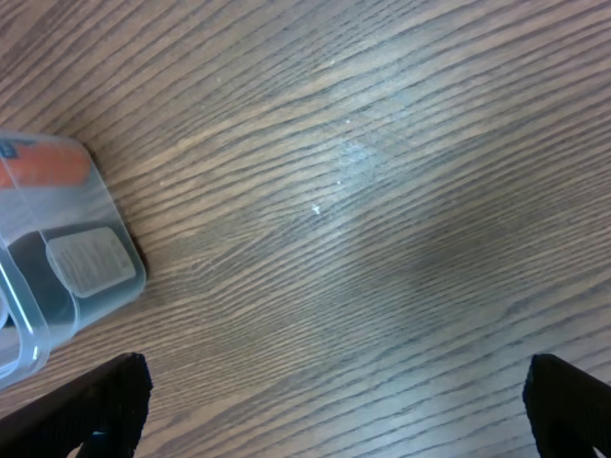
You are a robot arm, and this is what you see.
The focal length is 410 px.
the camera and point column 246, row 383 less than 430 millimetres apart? yep
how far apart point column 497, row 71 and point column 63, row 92 approximately 264 millimetres
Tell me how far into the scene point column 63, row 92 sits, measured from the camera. approximately 273 millimetres
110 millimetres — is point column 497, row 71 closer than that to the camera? nope
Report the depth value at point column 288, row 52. approximately 234 millimetres
